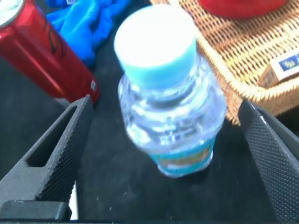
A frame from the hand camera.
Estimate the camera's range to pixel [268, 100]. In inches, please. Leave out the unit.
6.6
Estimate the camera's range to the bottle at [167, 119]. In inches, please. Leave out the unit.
3.9
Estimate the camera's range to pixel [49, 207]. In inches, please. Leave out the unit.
2.4
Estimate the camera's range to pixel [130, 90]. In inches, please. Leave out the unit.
4.0
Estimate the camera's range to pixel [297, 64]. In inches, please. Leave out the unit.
6.6
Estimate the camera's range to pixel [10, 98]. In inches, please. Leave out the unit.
12.5
